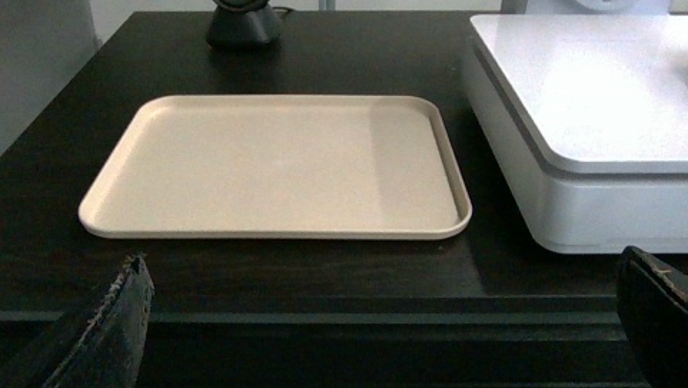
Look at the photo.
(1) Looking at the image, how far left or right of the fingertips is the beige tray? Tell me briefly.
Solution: About 4.9 centimetres to the left.
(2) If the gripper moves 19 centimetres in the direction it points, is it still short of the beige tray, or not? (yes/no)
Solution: yes
